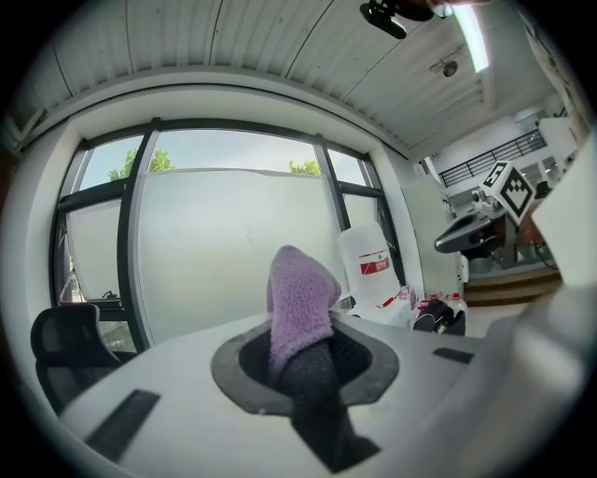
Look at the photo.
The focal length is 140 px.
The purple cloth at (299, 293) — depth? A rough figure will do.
The purple cloth at (299, 293) sits about 85 mm away.
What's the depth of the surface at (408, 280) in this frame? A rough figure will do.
I'd estimate 1562 mm.
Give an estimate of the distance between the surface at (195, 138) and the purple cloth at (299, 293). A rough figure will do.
Just about 1556 mm.
